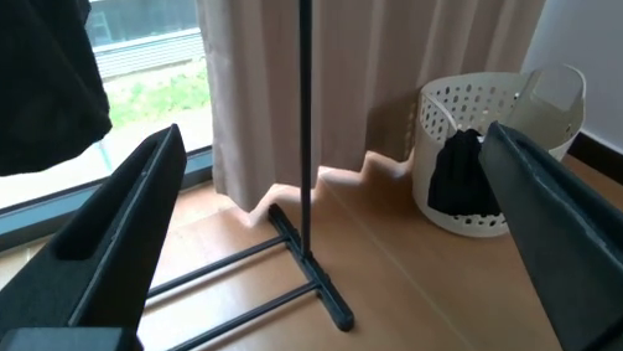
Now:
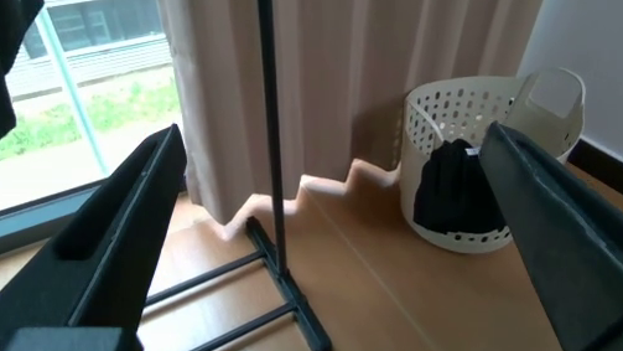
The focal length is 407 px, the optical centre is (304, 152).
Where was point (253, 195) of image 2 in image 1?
[274, 185]
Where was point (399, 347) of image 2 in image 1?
[416, 321]
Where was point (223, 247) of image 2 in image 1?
[247, 232]
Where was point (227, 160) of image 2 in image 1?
[253, 150]
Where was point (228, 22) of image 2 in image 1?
[258, 22]
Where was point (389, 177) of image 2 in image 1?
[401, 168]
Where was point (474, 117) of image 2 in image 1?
[481, 111]
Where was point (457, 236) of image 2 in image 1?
[468, 220]
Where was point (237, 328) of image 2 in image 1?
[263, 304]
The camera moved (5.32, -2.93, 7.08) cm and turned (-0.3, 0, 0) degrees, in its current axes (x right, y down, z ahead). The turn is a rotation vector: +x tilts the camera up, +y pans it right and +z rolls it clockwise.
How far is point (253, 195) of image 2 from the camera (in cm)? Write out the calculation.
In image 1: (274, 185)
Lens distortion: small
With the camera's turn undone = (274, 185) rotated by (0.3, 0, 0) degrees = (274, 183)
Shift in x = 274 - 253 = 21 px
Pixels from centre = 274 - 304 = -30 px
Depth = (focal length * move right - pixels from centre * move ahead) / shift = (407 * 5.32 - (-30) * 7.08) / 21 = (2165.24 - (-212.4)) / 21 = 2377.64 / 21 = 113.2 cm
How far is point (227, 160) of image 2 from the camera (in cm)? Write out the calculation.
In image 1: (253, 150)
Lens distortion: small
With the camera's turn undone = (253, 150) rotated by (0.3, 0, 0) degrees = (253, 148)
Shift in x = 253 - 227 = 26 px
Pixels from centre = 253 - 304 = -51 px
Depth = (focal length * move right - pixels from centre * move ahead) / shift = (407 * 5.32 - (-51) * 7.08) / 26 = (2165.24 - (-361.08)) / 26 = 2526.32 / 26 = 97.2 cm
